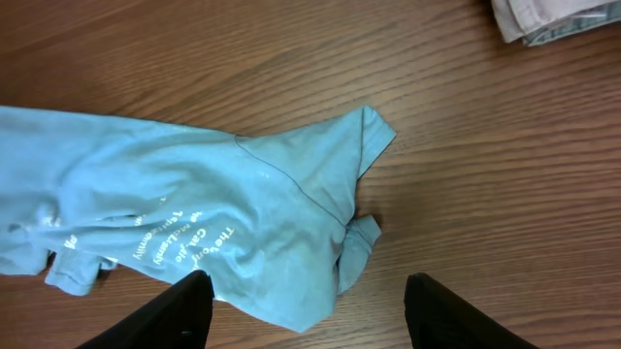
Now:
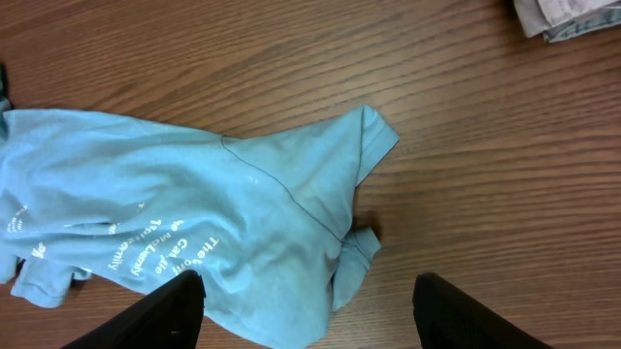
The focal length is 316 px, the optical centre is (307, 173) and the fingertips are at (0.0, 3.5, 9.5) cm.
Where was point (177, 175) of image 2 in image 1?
[195, 172]
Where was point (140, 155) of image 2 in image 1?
[161, 154]
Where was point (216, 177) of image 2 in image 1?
[231, 173]
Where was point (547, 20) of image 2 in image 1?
[521, 28]
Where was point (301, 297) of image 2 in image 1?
[309, 278]
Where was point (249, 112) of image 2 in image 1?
[260, 113]
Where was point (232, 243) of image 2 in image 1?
[246, 232]
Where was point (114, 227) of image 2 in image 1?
[139, 218]
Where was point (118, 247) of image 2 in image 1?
[143, 237]
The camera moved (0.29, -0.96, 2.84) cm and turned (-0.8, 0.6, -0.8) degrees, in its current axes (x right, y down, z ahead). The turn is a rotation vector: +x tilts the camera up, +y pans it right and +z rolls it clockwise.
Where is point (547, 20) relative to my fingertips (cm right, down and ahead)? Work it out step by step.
In image 1: (521, 28)
Lens distortion: small
With the camera's turn undone = (521, 28) rotated by (0.8, -0.6, 0.8) degrees = (520, 27)
Disparity in x = 520 - 547 = -27 px
Pixels from centre = 520 - 307 = 213 px
Depth = (focal length * move right - pixels from centre * move ahead) / disparity = (316 * 0.29 - 213 * 2.84) / (-27) = (91.64 - 604.92) / (-27) = -513.28 / (-27) = 19.0 cm
Right of the camera ~ 14.6 cm
Down from the camera ~ -9.3 cm
From the fingertips = (right, down, depth) - fingertips = (14.6, -9.3, 19.0) - (0.0, 3.5, 9.5) = (14.6, -12.8, 9.5) cm
Between the fingers? no
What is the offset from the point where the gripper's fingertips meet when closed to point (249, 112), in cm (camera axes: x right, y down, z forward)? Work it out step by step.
In image 1: (260, 113)
Lens distortion: small
With the camera's turn undone = (260, 113) rotated by (0.8, -0.6, 0.8) degrees = (257, 108)
Disparity in x = 257 - 249 = 8 px, too small to triangulate
Depth ~ 29.0 cm
Right of the camera = (x - centre x) * depth / focal length = (249 - 307) * 29.0 / 316 = -5.3 cm
Down from the camera = (y - centre y) * depth / focal length = (112 - 173) * 29.0 / 316 = -5.6 cm
From the fingertips = (right, down, depth) - fingertips = (-5.3, -5.6, 29.0) - (0.0, 3.5, 9.5) = (-5.3, -9.1, 19.5) cm
Between the fingers? no
